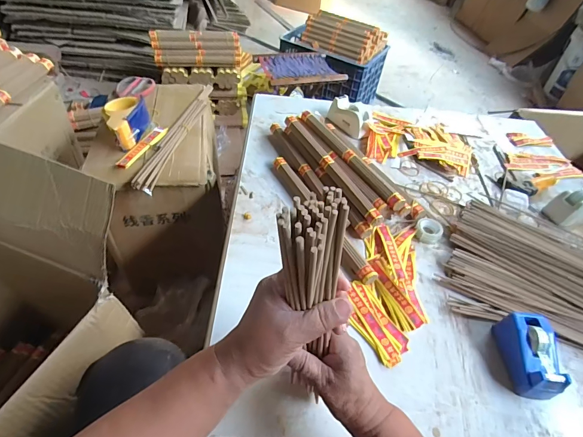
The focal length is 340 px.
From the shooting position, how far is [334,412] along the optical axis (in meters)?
0.315

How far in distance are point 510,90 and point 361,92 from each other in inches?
41.62

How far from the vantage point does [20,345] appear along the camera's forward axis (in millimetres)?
746

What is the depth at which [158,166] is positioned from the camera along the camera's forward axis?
712mm

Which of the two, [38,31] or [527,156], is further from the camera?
[38,31]

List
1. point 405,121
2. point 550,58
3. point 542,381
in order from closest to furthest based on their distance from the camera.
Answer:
point 542,381
point 405,121
point 550,58

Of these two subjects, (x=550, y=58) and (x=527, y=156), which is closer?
(x=527, y=156)

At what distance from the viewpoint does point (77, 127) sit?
1.095 m

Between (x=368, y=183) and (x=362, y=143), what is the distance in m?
0.204

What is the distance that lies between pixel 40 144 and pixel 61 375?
622 millimetres

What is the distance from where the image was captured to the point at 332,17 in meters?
1.539

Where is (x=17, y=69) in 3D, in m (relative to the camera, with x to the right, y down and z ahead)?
(-0.638, -0.348, 0.795)

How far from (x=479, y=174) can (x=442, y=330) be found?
423 mm

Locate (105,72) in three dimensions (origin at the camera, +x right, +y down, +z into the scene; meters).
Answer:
(-0.884, -0.694, 1.627)

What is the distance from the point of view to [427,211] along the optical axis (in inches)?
25.86

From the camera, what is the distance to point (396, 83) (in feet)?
6.588

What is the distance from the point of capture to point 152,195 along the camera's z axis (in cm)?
71.3

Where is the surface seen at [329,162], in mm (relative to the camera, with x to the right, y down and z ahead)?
(74, -108, 658)

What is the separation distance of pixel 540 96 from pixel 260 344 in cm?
245.9

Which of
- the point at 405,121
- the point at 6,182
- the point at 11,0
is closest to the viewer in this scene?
the point at 6,182

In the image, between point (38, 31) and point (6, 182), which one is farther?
point (38, 31)

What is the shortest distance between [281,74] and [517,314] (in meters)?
1.152

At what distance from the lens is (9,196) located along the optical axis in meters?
0.525
